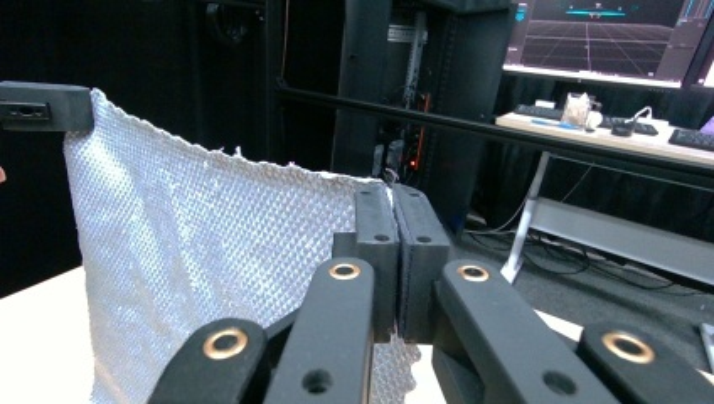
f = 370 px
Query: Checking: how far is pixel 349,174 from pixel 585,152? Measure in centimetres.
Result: Close to 91 cm.
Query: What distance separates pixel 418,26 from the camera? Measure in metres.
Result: I'd say 1.88 m.
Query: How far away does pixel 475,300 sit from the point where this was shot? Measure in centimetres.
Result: About 6 cm.
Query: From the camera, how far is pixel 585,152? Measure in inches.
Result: 36 in or so.
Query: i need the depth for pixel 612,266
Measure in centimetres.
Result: Roughly 178 cm.
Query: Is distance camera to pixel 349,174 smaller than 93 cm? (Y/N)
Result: N
